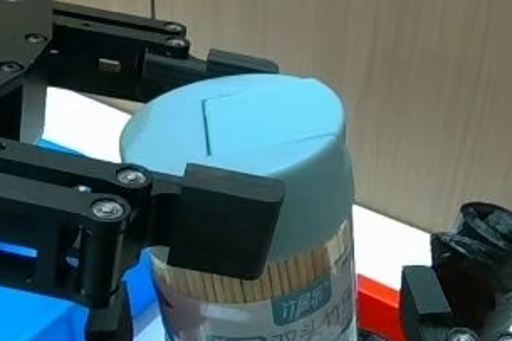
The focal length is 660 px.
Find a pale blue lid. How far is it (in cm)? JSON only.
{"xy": [277, 126], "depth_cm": 13.6}
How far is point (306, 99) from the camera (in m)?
0.146
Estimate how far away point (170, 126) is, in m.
0.142
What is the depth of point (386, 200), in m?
0.610
